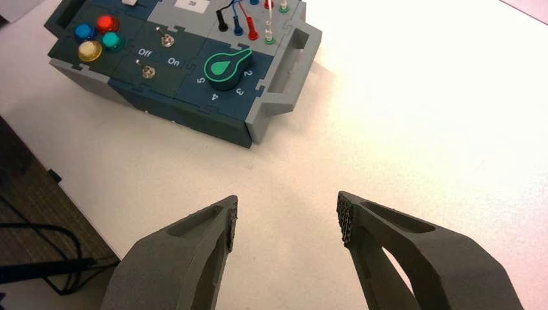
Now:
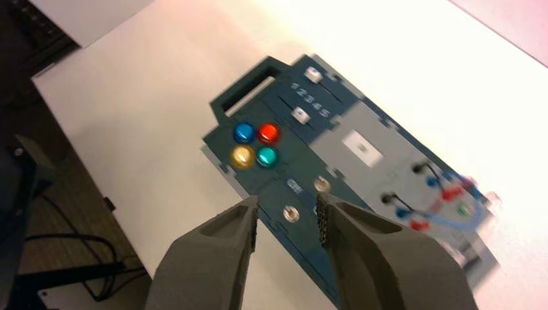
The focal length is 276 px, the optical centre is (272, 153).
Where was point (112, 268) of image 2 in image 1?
[79, 263]
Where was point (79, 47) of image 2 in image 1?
[8, 22]
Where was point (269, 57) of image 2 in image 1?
out of view
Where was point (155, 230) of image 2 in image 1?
[106, 194]
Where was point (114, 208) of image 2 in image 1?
[60, 179]
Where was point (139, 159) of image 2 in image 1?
[84, 126]
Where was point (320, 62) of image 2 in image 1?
out of view
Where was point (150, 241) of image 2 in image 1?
[102, 206]
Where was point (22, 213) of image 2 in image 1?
moved
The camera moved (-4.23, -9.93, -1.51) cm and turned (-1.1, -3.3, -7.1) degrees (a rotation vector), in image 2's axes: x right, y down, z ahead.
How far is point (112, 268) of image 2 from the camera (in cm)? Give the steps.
Match in image 1: (79, 263)
Lens distortion: small
With the camera's turn undone = (79, 263) rotated by (1.1, 3.3, 7.1) degrees = (92, 230)
Disparity in y = 230 - 268 = -38 px
Pixels from centre = 230 - 153 = 77 px
Depth = (focal length * move down - pixels from centre * move ahead) / disparity = (276 * (-9.93) - 77 * (-1.51)) / (-38) = (-2740.68 - (-116.27)) / (-38) = -2624.41 / (-38) = 69.1 cm
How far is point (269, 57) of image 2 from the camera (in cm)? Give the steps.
Match in image 1: out of view, so can't triangulate
Depth ≈ 40.9 cm
